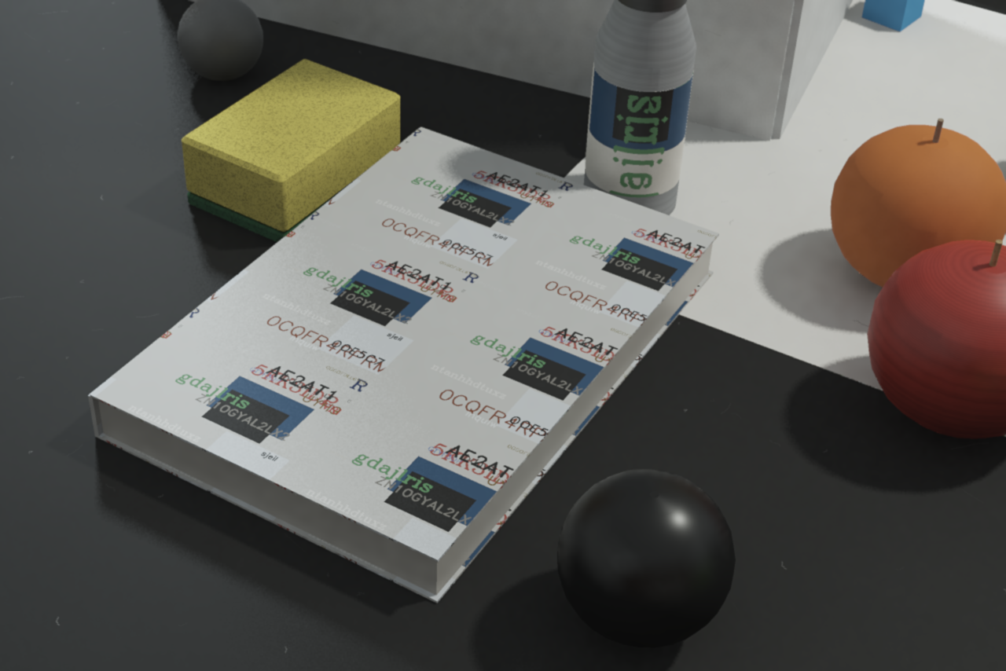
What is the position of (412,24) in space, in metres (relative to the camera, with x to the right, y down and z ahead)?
(-0.046, -0.156, 0.800)

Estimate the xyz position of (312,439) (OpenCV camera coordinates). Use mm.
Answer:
(-67, 36, 557)

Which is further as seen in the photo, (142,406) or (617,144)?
(617,144)

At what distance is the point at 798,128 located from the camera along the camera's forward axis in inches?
30.28

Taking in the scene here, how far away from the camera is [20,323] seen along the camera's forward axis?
63.3 cm

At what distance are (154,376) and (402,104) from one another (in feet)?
0.80

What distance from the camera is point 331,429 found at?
22.09 inches

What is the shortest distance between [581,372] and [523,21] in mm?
249

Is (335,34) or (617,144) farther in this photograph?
(335,34)

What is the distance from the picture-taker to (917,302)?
569 mm

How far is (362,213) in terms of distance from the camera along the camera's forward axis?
66.4cm

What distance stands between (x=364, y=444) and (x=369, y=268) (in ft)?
0.34

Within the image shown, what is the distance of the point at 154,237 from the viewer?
2.235 ft

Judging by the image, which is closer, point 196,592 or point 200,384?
point 196,592

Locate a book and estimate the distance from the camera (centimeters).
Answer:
(409, 355), 59.4 centimeters

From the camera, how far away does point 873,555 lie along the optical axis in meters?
0.55

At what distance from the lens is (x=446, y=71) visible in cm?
80.0

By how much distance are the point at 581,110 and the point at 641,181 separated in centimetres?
10.1
